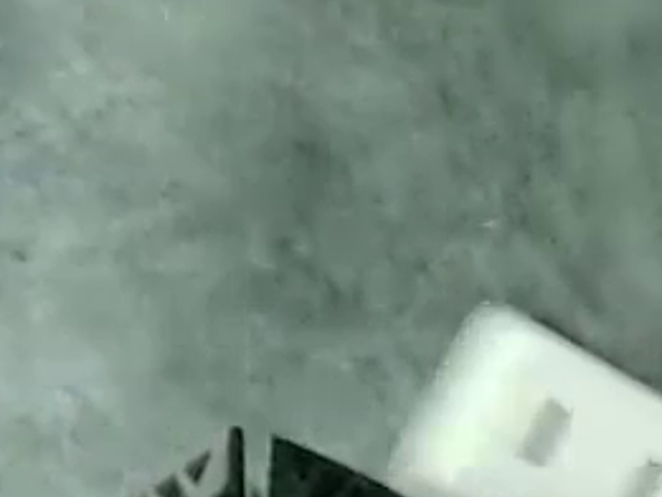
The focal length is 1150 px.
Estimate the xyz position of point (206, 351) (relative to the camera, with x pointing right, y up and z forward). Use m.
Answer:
(-0.014, -0.011, 0.126)

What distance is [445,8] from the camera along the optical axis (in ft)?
0.393

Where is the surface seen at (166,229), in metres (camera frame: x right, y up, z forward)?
(-0.018, 0.002, 0.124)

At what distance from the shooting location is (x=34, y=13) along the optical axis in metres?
0.119

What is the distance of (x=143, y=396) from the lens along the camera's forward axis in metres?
0.127

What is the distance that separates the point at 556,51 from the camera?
12.1 centimetres

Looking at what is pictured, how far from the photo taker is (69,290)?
125 millimetres

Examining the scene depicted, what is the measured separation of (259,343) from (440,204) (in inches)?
0.98

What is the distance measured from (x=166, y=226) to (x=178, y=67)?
0.056ft

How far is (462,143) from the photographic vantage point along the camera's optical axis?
0.122m

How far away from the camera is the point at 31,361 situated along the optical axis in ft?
0.414

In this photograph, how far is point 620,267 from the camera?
0.126 meters

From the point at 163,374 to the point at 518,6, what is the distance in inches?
2.16
